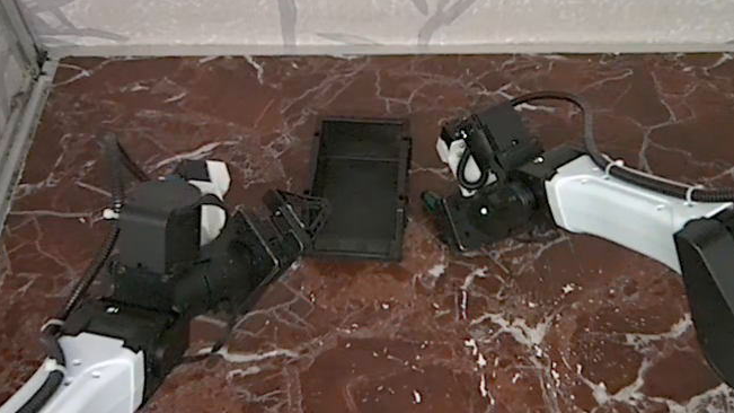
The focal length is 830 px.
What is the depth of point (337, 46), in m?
1.270
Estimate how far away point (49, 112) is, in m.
1.167
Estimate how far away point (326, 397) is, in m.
0.906
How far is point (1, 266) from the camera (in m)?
1.010
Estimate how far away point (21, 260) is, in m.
1.017
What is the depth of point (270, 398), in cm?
90.3
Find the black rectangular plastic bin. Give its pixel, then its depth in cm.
(323, 221), 80.4 cm
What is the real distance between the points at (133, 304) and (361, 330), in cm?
34.7
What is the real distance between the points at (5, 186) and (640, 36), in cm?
94.0
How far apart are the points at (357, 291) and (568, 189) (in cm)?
35.3
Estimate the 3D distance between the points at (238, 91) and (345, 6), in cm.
20.0
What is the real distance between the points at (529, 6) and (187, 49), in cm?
52.5
